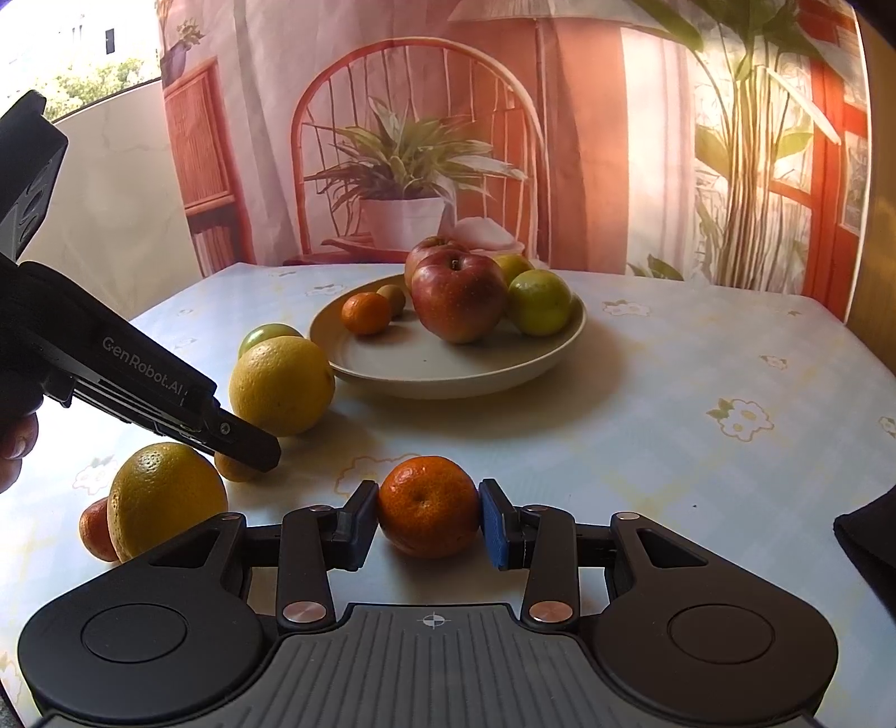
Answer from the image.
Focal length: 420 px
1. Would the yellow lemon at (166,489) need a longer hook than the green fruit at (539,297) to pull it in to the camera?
no
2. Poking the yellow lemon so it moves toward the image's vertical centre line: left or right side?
left
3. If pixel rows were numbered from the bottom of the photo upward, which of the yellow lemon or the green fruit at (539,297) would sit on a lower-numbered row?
the yellow lemon
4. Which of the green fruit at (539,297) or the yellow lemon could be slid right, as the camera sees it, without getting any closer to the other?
the green fruit
